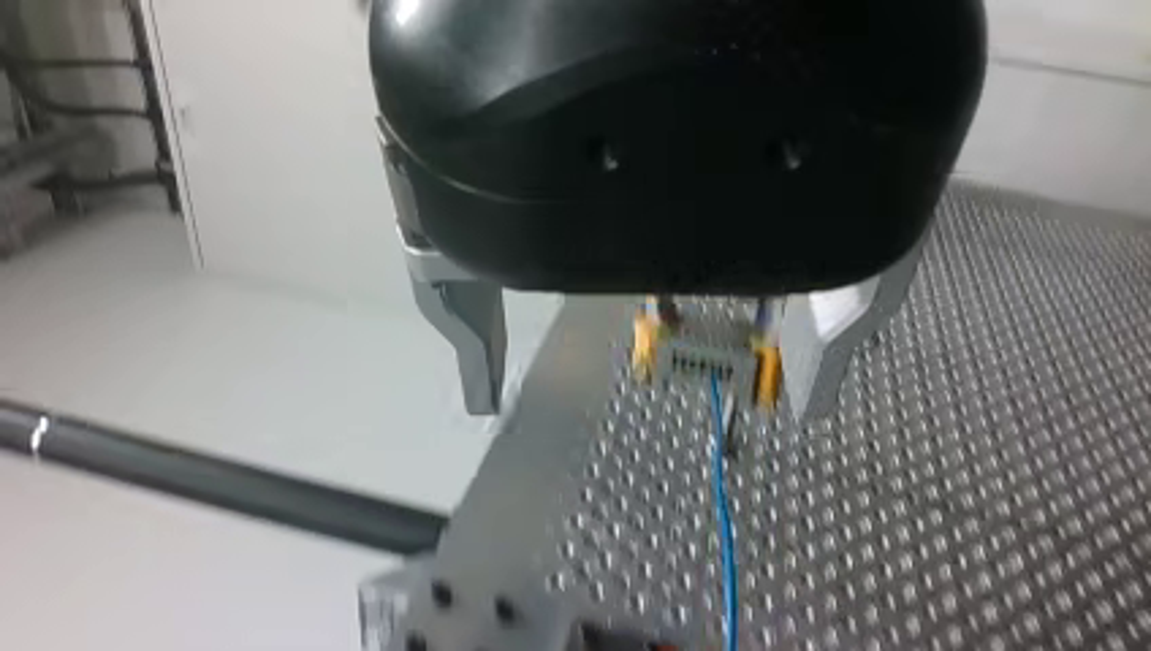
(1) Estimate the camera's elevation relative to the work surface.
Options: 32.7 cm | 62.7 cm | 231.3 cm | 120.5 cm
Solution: 32.7 cm
